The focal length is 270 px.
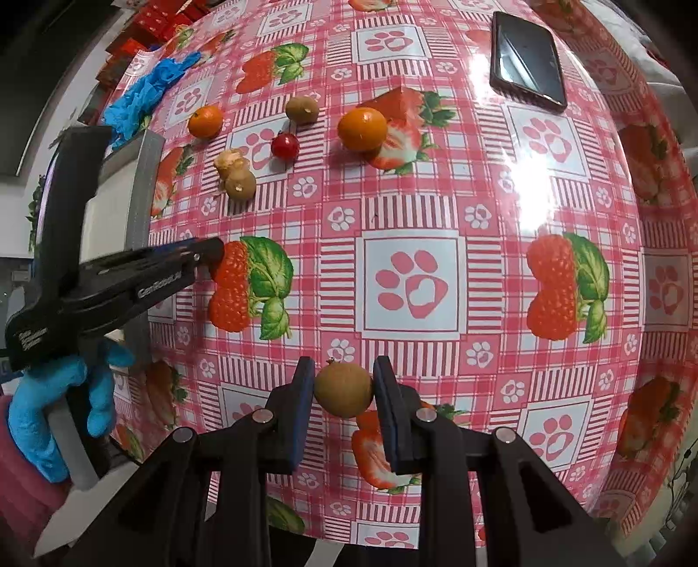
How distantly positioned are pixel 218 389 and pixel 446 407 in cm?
19.4

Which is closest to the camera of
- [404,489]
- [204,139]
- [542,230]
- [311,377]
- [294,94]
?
[311,377]

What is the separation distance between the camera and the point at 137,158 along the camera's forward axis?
0.253 meters

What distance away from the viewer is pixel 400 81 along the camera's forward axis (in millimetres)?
173

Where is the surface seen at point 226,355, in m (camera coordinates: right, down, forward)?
(-0.102, 0.050, 0.217)

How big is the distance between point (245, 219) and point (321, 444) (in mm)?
196

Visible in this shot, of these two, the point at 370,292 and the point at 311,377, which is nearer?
the point at 311,377

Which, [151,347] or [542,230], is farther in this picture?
[151,347]

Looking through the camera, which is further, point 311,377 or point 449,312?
point 449,312

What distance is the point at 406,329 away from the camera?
0.582 feet

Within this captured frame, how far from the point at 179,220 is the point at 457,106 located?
281mm

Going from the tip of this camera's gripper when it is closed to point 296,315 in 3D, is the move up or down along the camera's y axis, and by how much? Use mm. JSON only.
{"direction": "up", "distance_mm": 24}

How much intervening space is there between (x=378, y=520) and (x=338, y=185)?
0.946 feet

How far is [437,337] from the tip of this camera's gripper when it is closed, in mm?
76

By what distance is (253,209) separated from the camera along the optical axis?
20.8 centimetres

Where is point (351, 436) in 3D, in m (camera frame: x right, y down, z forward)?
(0.006, 0.107, 0.188)

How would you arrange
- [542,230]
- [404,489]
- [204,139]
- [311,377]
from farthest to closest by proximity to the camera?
[204,139] > [404,489] > [542,230] > [311,377]

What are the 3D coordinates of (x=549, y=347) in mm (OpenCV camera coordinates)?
(149, 36, 151)

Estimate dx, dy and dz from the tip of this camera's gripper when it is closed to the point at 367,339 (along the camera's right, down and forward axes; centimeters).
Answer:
(1.6, -0.8, 5.6)

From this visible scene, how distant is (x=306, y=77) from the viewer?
0.644 feet

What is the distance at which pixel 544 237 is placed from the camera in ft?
0.496

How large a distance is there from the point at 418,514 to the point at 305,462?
112 millimetres

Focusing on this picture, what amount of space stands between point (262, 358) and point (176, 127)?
0.999ft

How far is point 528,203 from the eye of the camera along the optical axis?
0.505 ft

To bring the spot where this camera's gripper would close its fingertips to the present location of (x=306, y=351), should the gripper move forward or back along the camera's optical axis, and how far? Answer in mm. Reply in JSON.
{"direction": "forward", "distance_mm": 68}

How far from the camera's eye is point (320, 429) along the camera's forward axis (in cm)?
19.5

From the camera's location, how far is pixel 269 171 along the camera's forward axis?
0.671ft
